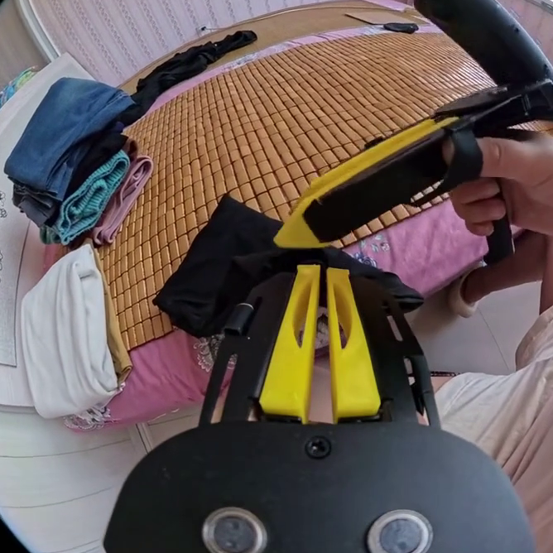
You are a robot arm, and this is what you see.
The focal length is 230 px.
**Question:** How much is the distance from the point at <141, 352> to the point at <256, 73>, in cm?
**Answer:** That's roughly 93.4 cm.

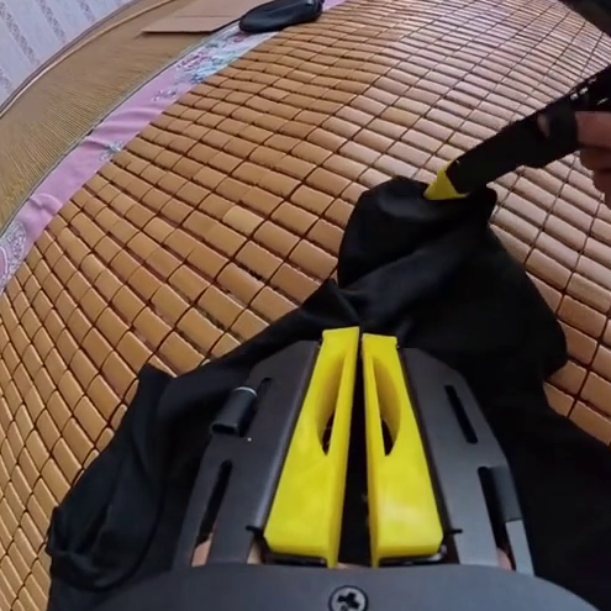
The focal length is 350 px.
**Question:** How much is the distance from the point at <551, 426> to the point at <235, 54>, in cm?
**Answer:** That's roughly 69.4 cm.

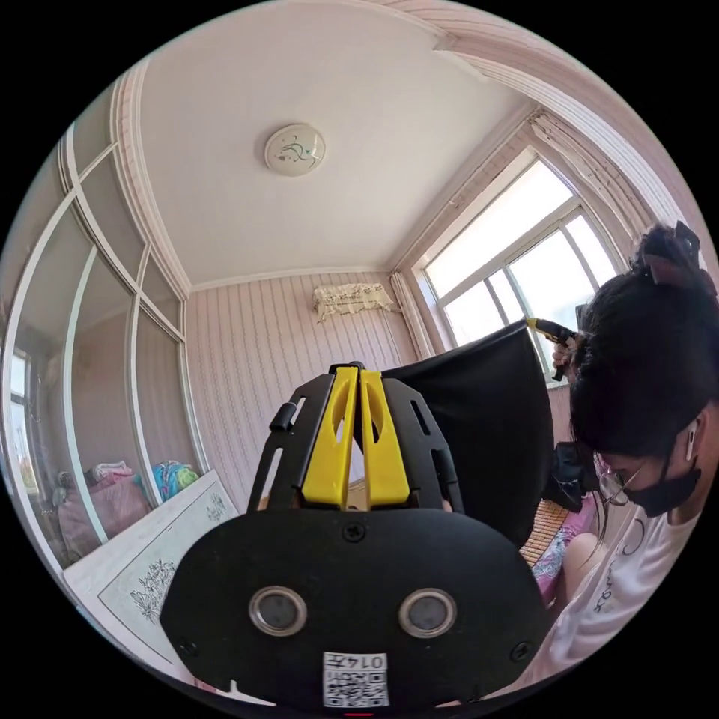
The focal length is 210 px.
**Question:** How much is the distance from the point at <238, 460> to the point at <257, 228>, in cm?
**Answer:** That's roughly 204.4 cm.

